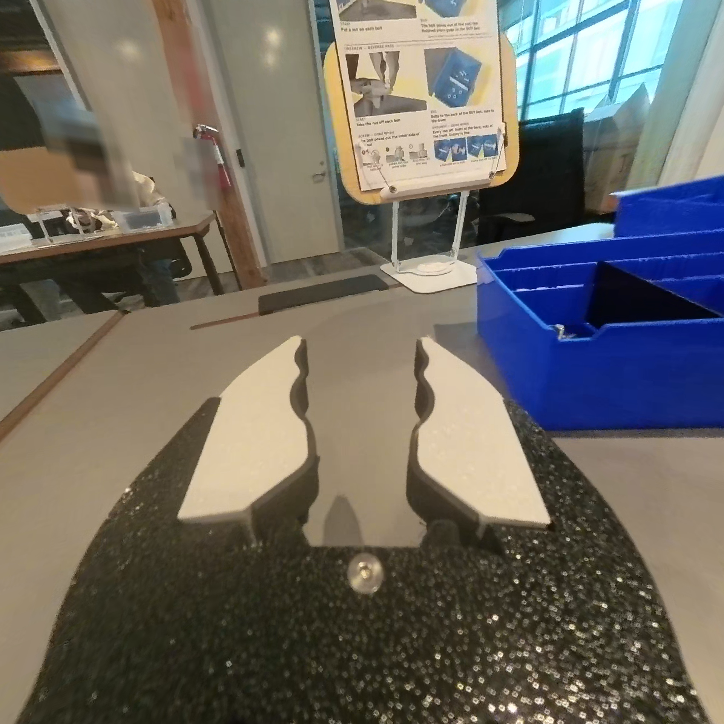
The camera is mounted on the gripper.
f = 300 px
Estimate how far from the lens point x=235, y=413 is. Answer in centimetres. Format: JSON
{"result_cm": 8.6}
what depth is point x=685, y=550 at
Answer in centimetres. Format: JSON
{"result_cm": 17.2}
Work out how far point x=593, y=362 is from the camera's viewpoint. Answer in centimetres. Format: JSON
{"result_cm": 20.6}
i need the depth for point x=493, y=431
Answer in centimetres. Format: JSON
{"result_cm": 8.2}
